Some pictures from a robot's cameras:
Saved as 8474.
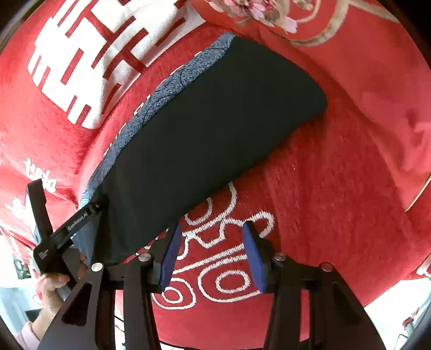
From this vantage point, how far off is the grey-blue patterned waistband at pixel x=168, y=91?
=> 0.163 m
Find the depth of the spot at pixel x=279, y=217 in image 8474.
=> 0.116 m
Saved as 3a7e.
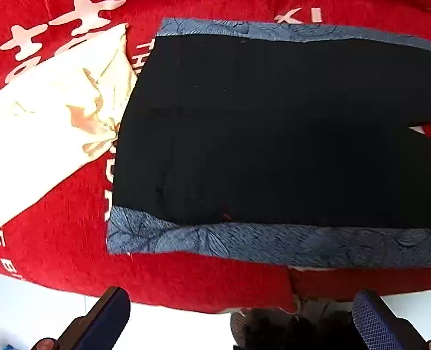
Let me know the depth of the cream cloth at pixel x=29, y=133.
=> 0.358 m
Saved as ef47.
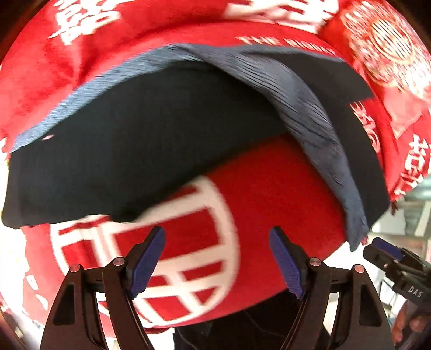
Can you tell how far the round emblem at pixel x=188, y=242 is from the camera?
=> 0.153 m
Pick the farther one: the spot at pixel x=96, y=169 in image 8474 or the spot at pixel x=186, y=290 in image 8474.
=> The spot at pixel x=96, y=169 in image 8474
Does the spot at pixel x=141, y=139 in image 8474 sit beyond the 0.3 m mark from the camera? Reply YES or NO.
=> NO
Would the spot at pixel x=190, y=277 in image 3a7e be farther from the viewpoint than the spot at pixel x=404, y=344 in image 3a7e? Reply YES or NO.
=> YES
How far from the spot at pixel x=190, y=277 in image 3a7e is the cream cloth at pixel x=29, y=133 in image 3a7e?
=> 0.342 m
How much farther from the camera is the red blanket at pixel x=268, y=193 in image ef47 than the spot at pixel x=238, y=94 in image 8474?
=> 0.040 m
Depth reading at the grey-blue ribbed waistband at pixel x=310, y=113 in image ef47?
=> 0.142 m
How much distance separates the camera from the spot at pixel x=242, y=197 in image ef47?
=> 0.163 m
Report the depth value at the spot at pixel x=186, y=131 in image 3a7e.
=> 0.306 m
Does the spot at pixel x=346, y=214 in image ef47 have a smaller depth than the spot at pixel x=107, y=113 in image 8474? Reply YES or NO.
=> YES
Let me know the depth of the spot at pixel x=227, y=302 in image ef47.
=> 0.153 m
